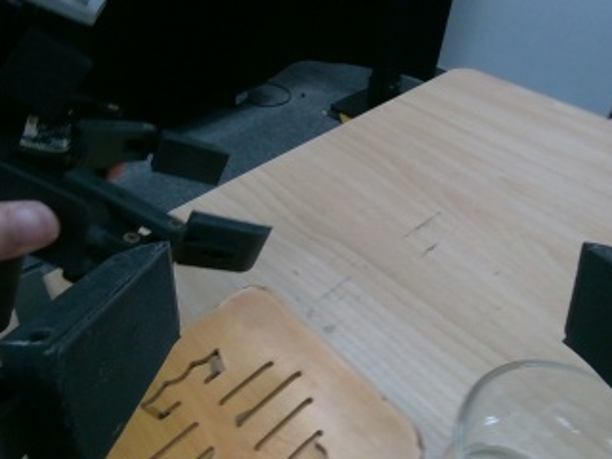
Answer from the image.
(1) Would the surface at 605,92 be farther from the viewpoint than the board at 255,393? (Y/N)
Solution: Y
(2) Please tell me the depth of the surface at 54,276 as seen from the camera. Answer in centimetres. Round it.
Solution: 30 centimetres
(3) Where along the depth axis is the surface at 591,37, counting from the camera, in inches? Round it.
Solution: 49 inches
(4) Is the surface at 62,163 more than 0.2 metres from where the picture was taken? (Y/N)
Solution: N
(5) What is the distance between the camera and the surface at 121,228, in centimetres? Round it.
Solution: 16 centimetres
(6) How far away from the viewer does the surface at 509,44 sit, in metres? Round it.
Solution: 1.44 metres
